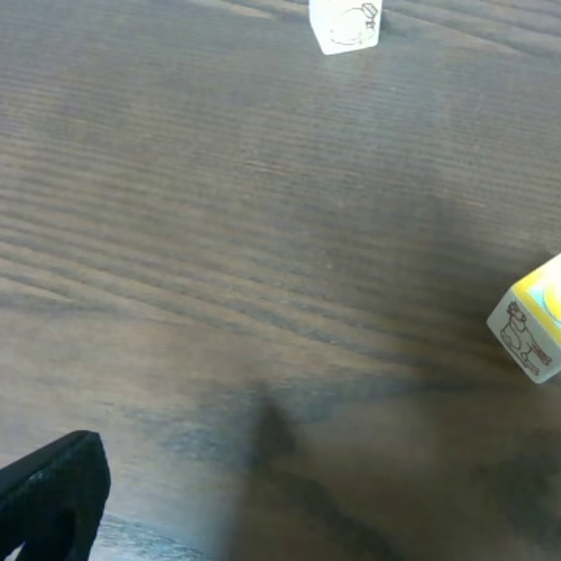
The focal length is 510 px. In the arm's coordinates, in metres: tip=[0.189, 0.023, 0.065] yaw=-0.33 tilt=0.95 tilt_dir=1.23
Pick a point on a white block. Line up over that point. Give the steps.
White block: at (560, 310)
Going straight down, the gripper lands at: (324, 499)
Error right in the picture: about 0.075 m
Error up in the picture: about 0.053 m
Picture right, in the arm's axes = (cos(yaw), sin(yaw)) = (cos(-0.33), sin(-0.33)) = (0.946, -0.324)
Picture up, in the arm's axes = (-sin(yaw), cos(yaw)) = (0.324, 0.946)
Move = error right * picture right + error up * picture up = 0.075 * (0.946, -0.324) + 0.053 * (0.324, 0.946) = (0.088, 0.026) m
New position = tip + move = (0.189, 0.023) + (0.088, 0.026) = (0.277, 0.049) m
Distance to move = sqrt(0.088^2 + 0.026^2) = 0.092 m
Lined up to begin with (within 0.02 m)? 0.092 >= 0.02, so no
